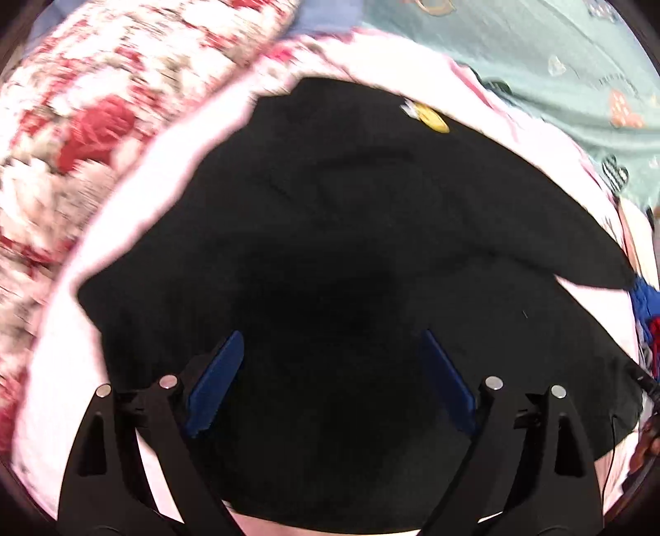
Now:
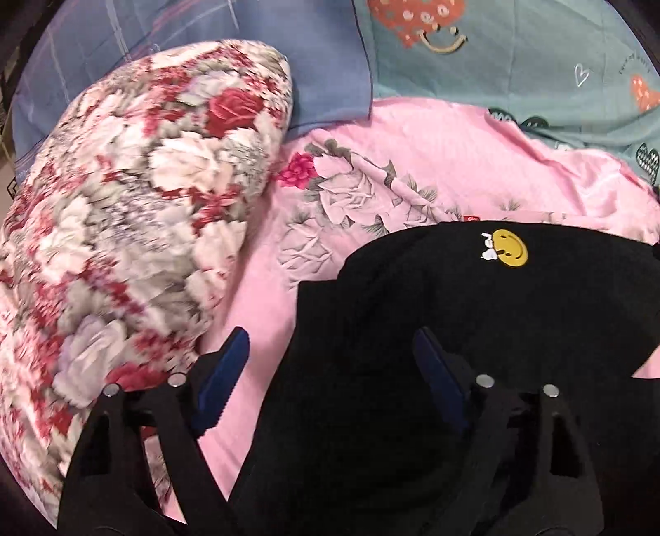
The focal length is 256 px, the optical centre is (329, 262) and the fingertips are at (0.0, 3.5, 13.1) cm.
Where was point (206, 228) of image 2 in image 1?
[205, 50]
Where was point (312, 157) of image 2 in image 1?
[295, 49]
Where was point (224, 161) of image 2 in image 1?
[233, 21]
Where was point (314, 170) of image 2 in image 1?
[294, 56]
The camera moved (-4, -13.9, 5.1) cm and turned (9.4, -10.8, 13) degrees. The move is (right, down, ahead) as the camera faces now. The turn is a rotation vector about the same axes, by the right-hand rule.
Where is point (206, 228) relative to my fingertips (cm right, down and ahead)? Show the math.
In image 1: (205, 50)
Lens distortion: too large to triangulate
Depth ≈ 19.0 cm
Right of the camera ≈ -9.9 cm
Down from the camera ≈ -2.8 cm
Offset = (right, down, depth) - fingertips = (-9.9, -2.8, 19.0) - (0.0, 3.5, 13.1) = (-9.9, -6.3, 5.9) cm
Between the fingers? no
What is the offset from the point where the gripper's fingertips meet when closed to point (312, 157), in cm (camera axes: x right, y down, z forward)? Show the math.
In image 1: (295, 49)
Lens distortion: too large to triangulate
Depth ≈ 31.9 cm
Right of the camera ≈ -2.2 cm
Down from the camera ≈ -14.0 cm
Offset = (right, down, depth) - fingertips = (-2.2, -14.0, 31.9) - (0.0, 3.5, 13.1) = (-2.2, -17.5, 18.8) cm
Between the fingers? no
